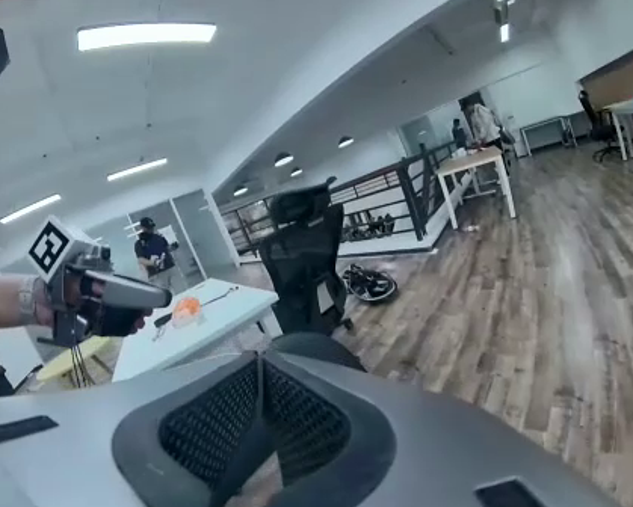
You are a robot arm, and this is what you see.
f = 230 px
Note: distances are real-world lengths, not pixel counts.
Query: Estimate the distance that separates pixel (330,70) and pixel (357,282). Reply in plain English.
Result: roughly 2.40 m
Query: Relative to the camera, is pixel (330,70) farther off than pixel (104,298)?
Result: yes
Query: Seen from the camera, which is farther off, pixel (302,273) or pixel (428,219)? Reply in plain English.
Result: Pixel (428,219), it's more distant.
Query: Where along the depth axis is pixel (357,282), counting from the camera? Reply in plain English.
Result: It's roughly 2.10 m from the lens.
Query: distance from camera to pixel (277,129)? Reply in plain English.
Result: It's roughly 3.16 m from the lens.
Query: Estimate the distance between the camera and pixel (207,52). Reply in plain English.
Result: 2.30 m, roughly.
